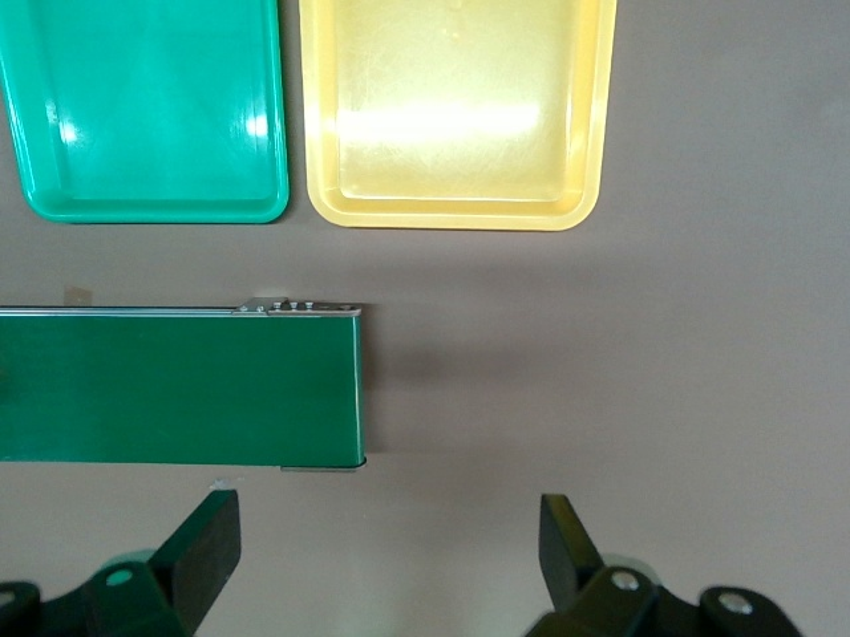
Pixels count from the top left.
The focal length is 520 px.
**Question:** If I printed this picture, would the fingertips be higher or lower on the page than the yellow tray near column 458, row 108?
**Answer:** lower

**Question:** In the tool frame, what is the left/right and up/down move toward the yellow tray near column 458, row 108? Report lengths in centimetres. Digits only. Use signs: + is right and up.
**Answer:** [4.2, 21.9]

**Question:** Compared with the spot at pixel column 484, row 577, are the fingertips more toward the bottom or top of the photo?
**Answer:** top

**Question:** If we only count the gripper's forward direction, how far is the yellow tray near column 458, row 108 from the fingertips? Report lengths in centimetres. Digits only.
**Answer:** 33.7

